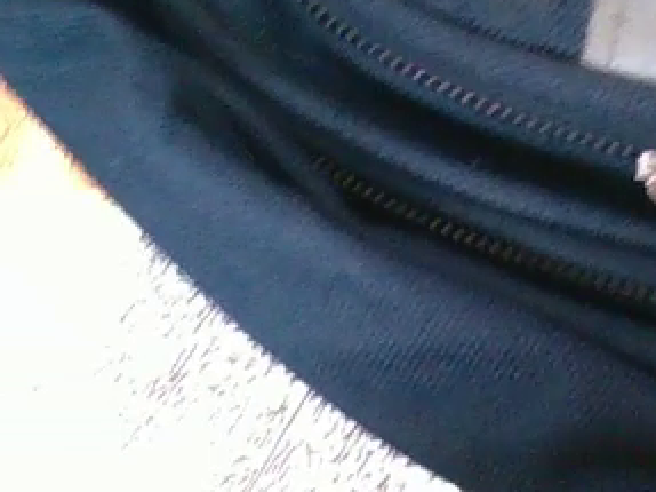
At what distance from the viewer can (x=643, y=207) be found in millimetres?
97

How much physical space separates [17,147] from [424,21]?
0.502 ft

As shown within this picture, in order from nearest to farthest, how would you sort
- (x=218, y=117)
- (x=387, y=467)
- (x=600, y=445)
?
(x=600, y=445) < (x=218, y=117) < (x=387, y=467)

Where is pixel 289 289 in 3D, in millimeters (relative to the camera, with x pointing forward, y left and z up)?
(100, 4, -5)

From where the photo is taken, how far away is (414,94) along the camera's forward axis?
104 mm

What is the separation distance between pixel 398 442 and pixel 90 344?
11.9 centimetres

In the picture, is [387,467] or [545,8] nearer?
[545,8]

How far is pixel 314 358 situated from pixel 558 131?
37 millimetres

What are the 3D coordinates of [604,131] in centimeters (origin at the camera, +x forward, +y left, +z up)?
(9.2, -2.9, 1.2)

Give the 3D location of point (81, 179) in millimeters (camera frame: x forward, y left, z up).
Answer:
(214, 55, 15)

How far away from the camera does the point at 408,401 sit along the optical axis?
9.5 cm

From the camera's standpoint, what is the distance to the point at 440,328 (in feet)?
0.301

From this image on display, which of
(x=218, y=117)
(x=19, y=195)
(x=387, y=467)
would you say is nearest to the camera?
(x=218, y=117)

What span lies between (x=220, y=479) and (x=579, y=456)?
0.101 metres

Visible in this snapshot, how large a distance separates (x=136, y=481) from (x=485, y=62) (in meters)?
0.125

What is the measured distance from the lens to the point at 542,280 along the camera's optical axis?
101 millimetres

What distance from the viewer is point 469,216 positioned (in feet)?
0.343

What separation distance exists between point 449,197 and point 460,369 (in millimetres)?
24

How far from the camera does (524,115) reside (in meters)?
0.096

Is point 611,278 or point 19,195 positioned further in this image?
point 19,195

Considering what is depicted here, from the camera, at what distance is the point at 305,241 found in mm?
98

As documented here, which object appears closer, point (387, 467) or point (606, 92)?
point (606, 92)

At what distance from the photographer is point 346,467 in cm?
16.3
